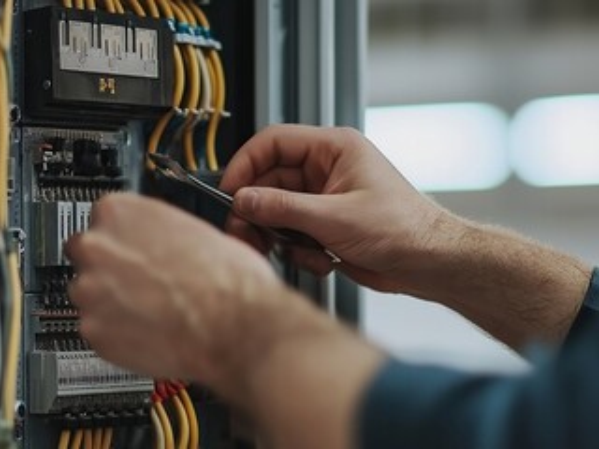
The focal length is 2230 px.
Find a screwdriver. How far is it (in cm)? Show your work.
Location: (227, 202)
Edges: (150, 158), (337, 262)
Span in the image = sqrt((337 - 150)^2 + (262 - 158)^2) = 214 px
True span: about 14.0 cm
Distance = focal length * true span / span in the image = 2230 * 14.0 / 214 = 145.9 cm
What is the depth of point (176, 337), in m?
1.094
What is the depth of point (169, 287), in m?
1.098
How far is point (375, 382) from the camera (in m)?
1.013
